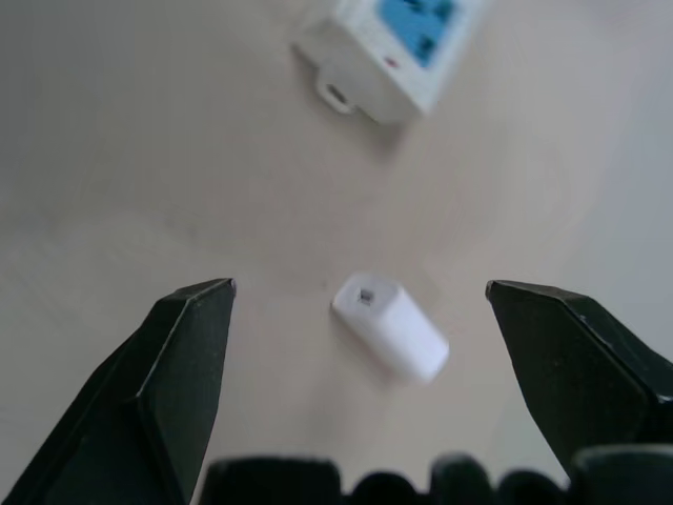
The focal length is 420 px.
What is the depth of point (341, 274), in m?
0.21
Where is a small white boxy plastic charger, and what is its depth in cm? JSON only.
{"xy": [390, 327], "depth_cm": 18.8}
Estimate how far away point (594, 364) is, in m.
0.07
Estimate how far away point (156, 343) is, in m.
0.07
